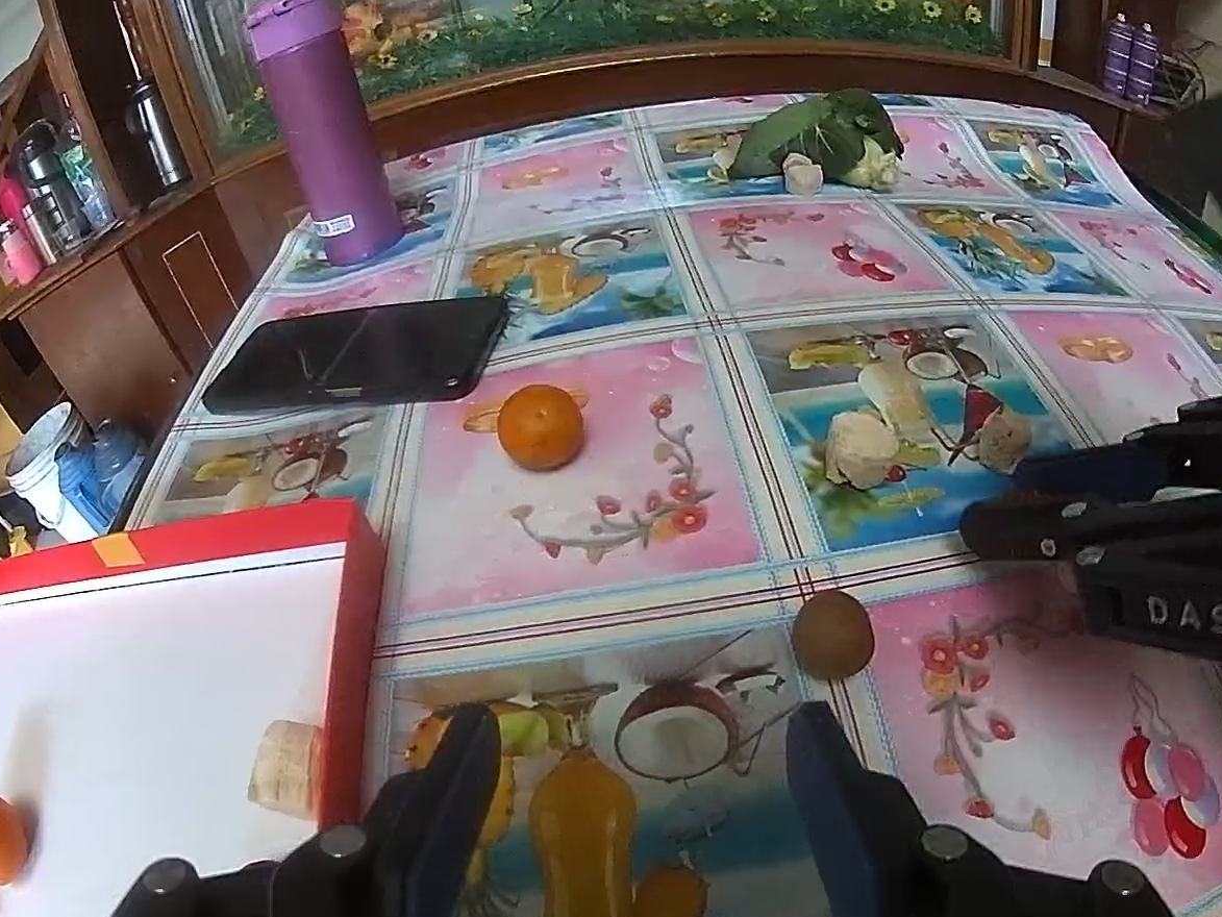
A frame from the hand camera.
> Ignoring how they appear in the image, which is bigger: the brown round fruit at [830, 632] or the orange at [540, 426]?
orange
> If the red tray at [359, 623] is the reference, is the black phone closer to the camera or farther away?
farther
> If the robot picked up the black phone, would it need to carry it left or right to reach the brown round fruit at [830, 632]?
right
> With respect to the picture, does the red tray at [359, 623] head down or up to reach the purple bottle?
up
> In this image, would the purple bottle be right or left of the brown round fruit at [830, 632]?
left
